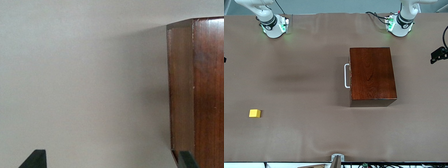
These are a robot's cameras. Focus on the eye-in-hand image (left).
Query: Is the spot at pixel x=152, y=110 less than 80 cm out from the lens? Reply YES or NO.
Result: YES.
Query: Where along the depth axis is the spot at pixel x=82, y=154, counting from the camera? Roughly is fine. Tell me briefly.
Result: Roughly 64 cm from the viewpoint.
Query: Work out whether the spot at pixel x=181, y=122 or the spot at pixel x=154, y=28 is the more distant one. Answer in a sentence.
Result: The more distant is the spot at pixel x=154, y=28.
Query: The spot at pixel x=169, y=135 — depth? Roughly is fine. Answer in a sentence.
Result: I'd say 62 cm.
